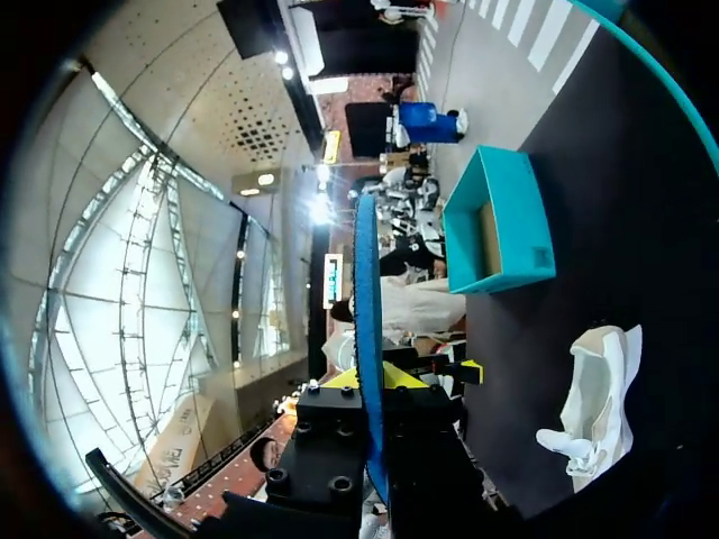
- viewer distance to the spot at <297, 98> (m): 4.9
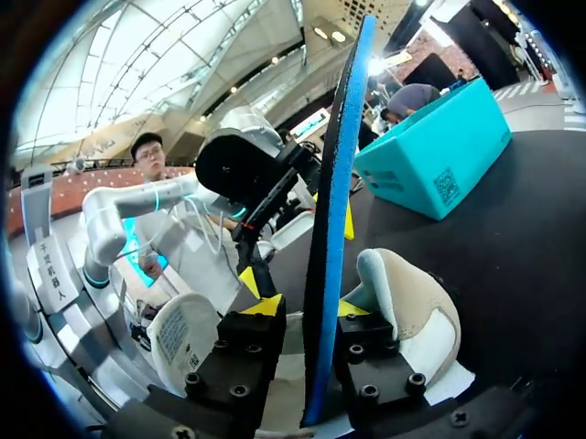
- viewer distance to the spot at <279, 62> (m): 4.4
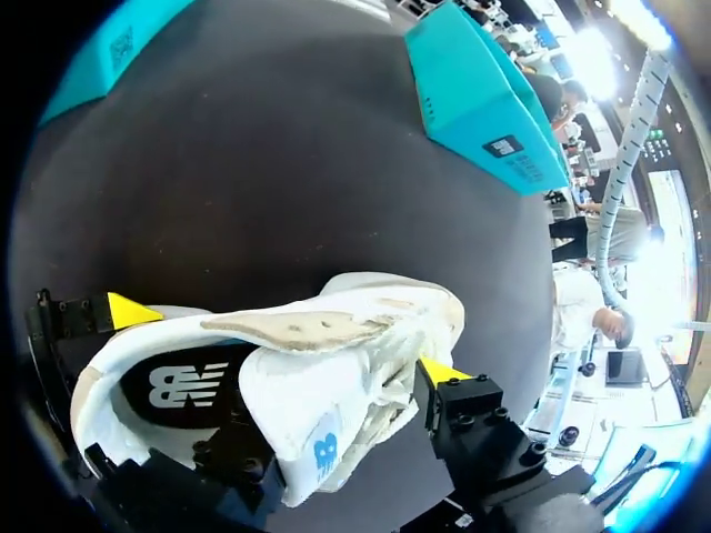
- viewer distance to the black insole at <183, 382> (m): 0.1
